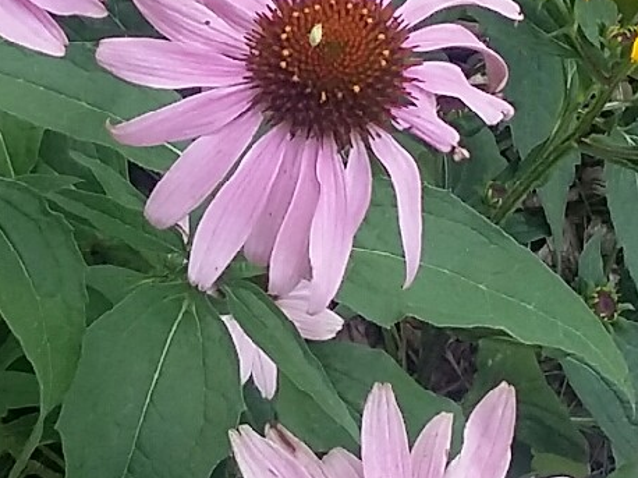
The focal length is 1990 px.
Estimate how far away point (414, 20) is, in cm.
39.3
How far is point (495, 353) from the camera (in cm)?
55.5
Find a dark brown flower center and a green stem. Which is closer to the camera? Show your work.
Dark brown flower center: at (329, 63), depth ~ 37.7 cm
Green stem: at (559, 145), depth ~ 51.8 cm
Depths: 37.7 < 51.8
Closer: dark brown flower center
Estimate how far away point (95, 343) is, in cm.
39.3
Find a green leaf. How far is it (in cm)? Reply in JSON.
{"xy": [127, 475], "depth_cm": 38.7}
